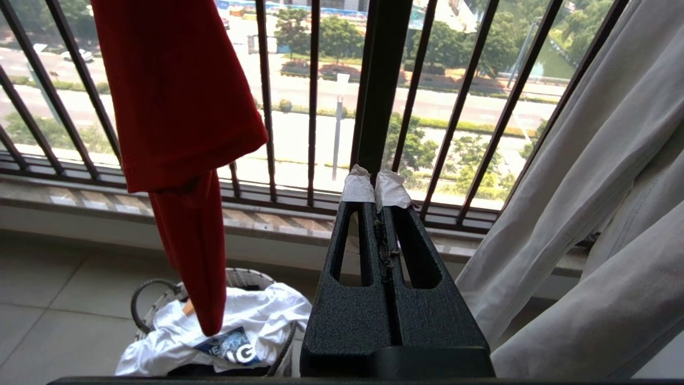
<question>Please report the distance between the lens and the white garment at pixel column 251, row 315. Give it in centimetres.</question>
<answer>76.7 centimetres</answer>
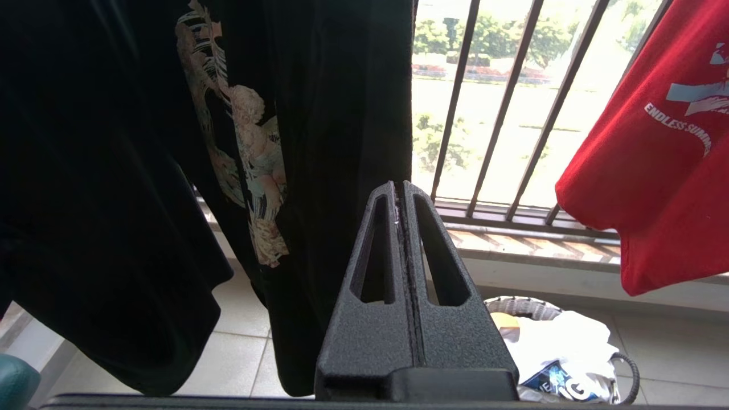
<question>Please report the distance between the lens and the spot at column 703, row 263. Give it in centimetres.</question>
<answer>46.4 centimetres</answer>
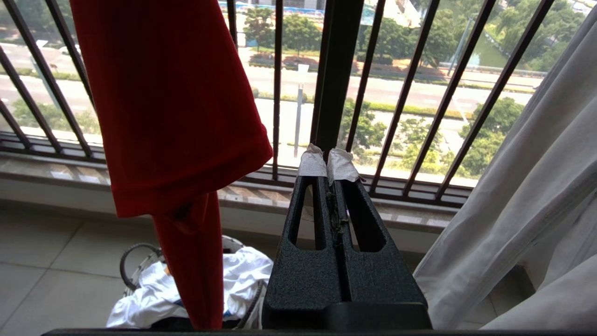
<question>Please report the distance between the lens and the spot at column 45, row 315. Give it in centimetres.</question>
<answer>92.8 centimetres</answer>
